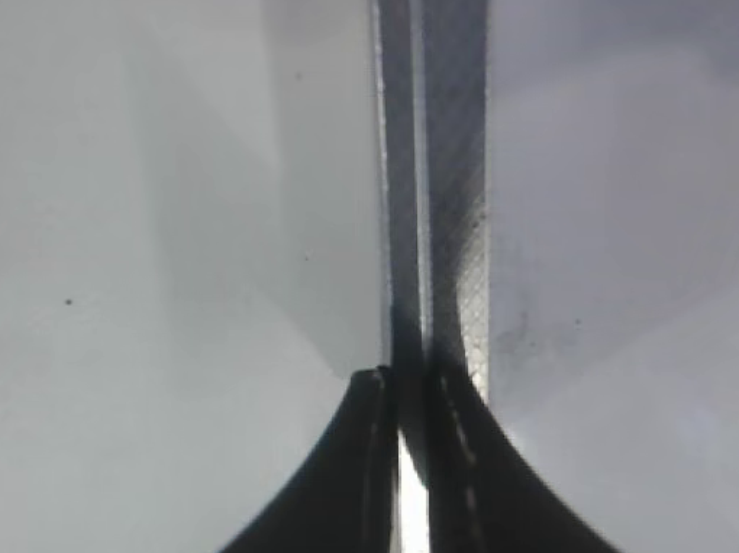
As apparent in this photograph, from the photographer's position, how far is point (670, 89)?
11.5 cm

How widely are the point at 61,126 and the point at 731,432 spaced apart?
0.137 meters

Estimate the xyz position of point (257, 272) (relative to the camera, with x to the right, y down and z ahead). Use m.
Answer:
(-0.020, -0.001, 0.126)

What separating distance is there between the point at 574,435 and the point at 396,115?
0.241 ft

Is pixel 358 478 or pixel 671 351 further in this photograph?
pixel 671 351

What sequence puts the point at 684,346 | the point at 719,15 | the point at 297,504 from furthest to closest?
the point at 684,346
the point at 719,15
the point at 297,504

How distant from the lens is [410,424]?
13.4 centimetres

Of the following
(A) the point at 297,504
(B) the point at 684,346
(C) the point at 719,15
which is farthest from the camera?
(B) the point at 684,346

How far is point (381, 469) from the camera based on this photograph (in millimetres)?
91

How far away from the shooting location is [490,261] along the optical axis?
0.408ft

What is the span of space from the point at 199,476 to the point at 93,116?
0.071 metres

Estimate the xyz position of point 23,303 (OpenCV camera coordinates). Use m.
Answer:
(-0.059, 0.004, 0.126)

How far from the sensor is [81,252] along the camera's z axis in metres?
0.123

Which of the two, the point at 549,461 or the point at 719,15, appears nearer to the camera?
the point at 719,15

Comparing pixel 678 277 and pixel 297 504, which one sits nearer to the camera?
pixel 297 504

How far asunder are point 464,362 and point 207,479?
55 millimetres

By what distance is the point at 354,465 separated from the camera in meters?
0.088

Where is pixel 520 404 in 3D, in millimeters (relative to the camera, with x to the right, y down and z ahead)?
(29, 25, 137)

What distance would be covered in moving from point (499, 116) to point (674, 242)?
41 mm

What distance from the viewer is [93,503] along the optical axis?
143mm

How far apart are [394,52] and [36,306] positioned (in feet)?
0.245

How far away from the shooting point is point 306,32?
0.109 m

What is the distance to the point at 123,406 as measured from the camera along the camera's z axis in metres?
0.135
